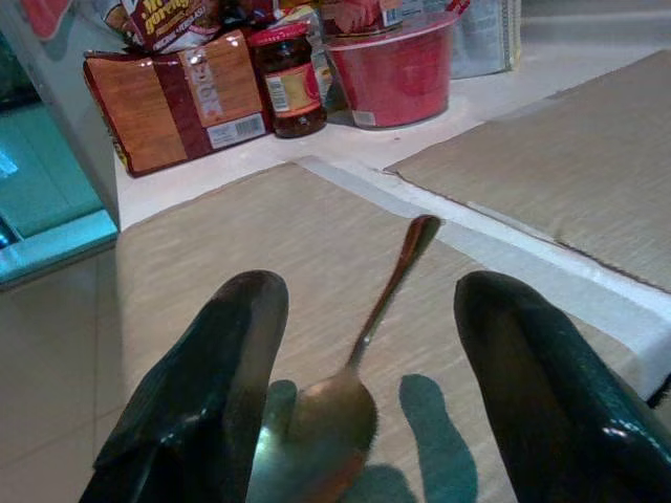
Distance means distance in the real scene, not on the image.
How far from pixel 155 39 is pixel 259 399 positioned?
433mm

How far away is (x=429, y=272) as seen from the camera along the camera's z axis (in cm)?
21.9

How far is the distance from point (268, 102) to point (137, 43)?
0.137m

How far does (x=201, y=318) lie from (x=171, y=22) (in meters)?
0.426

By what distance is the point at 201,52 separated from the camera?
1.386 feet

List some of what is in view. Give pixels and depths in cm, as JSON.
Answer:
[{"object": "spoon", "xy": [356, 357], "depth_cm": 18.2}]

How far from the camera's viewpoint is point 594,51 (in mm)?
476

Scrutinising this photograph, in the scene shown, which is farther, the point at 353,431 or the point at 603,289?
the point at 603,289

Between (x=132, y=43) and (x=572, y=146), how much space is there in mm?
408

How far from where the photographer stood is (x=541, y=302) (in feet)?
0.262

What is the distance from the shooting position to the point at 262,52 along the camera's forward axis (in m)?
0.419

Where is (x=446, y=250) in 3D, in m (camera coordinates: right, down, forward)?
(0.059, 0.001, 0.232)

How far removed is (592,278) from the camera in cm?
19.1

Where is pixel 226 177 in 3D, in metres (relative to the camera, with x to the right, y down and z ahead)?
(-0.106, -0.068, 0.405)

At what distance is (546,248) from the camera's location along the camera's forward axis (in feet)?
0.705

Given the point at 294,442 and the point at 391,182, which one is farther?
the point at 391,182

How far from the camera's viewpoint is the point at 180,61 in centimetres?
42.0

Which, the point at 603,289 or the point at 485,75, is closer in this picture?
the point at 603,289
